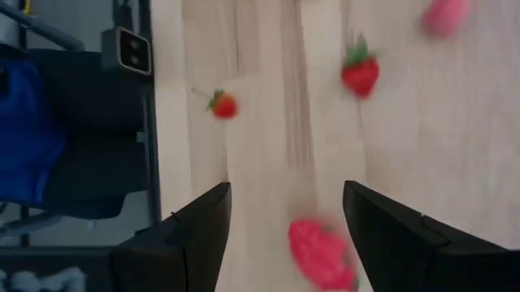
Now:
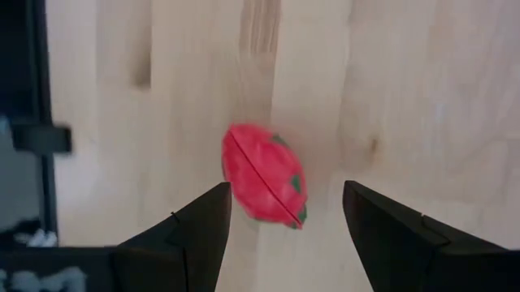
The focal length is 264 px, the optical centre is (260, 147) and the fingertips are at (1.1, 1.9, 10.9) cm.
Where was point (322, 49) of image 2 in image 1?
[346, 159]
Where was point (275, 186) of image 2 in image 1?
[332, 265]
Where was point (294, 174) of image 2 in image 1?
[343, 253]
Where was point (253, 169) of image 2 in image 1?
[314, 253]
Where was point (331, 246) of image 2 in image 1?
out of view
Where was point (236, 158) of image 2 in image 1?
[302, 246]
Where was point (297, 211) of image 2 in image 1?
[350, 280]
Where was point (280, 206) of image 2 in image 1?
[338, 278]
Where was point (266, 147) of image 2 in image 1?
[320, 235]
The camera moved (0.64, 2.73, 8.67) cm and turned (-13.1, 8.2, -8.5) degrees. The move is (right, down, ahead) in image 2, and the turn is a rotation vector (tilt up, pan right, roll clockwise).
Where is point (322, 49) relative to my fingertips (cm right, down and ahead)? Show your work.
In image 1: (346, 159)
Lens distortion: small
Without the rotation = (346, 159) rotated by (13.1, -8.2, 8.5) degrees = (308, 108)
Disparity in y = 108 - 49 = 59 px
Pixels from centre = 108 - 147 = -39 px
Depth = (focal length * move down - pixels from centre * move ahead) / disparity = (264 * 2.73 - (-39) * 8.67) / 59 = (720.72 - (-338.13)) / 59 = 1058.85 / 59 = 17.9 cm
Right of the camera = (x - centre x) * depth / focal length = (322 - 260) * 17.9 / 264 = 4.2 cm
Down from the camera = (y - centre y) * depth / focal length = (49 - 147) * 17.9 / 264 = -6.6 cm
From the fingertips = (right, down, depth) - fingertips = (4.2, -6.6, 17.9) - (1.1, 1.9, 10.9) = (3.1, -8.5, 7.0) cm
Is that point where the fingertips would close? no
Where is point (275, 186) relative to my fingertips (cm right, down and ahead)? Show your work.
In image 1: (332, 265)
Lens distortion: small, but the point shifts too little to triangulate reliably
Depth by eye: about 14.9 cm
Right of the camera = (x - centre x) * depth / focal length = (275 - 260) * 14.9 / 264 = 0.8 cm
Down from the camera = (y - centre y) * depth / focal length = (186 - 147) * 14.9 / 264 = 2.2 cm
From the fingertips = (right, down, depth) - fingertips = (0.8, 2.2, 14.9) - (1.1, 1.9, 10.9) = (-0.3, 0.3, 4.0) cm
Is that point where the fingertips would close? no
